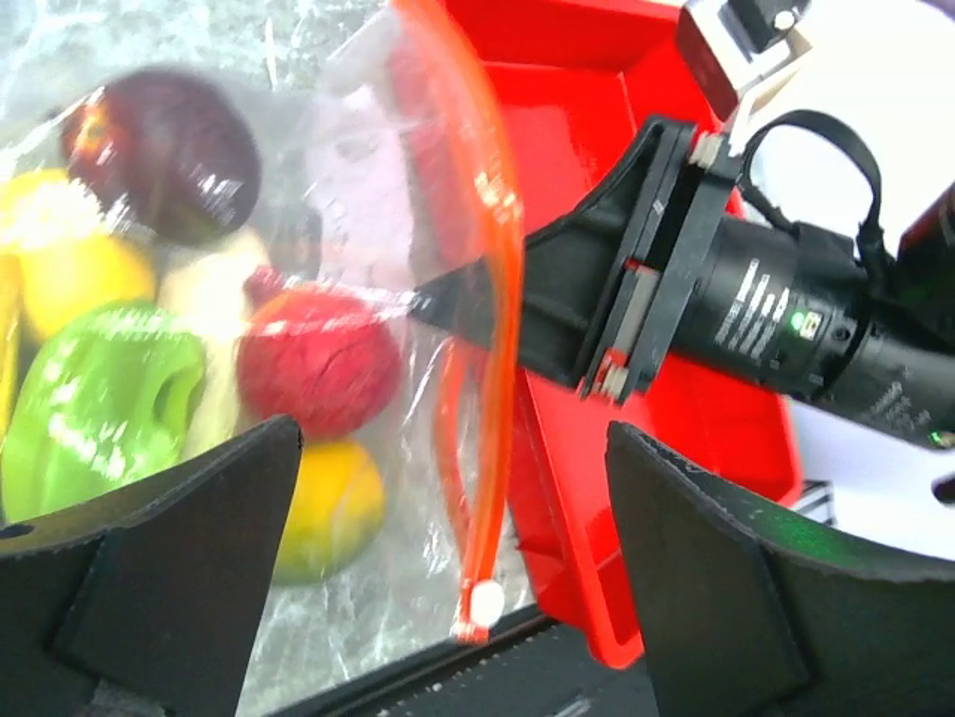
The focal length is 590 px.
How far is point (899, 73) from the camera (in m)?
0.626
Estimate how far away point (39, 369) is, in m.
0.192
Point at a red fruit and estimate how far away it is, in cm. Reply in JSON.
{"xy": [320, 359], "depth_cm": 22.9}
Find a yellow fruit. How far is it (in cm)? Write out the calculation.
Location: (336, 514)
Opposite edges: (319, 580), (353, 443)
Apparent span = sqrt((353 - 319)^2 + (580 - 443)^2) = 141 px
True span ≈ 5.5 cm
Depth = focal length * true span / apparent span = 590 * 5.5 / 141 = 23.0 cm
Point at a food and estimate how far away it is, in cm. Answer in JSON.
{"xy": [61, 436], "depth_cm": 19.0}
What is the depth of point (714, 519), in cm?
8.6
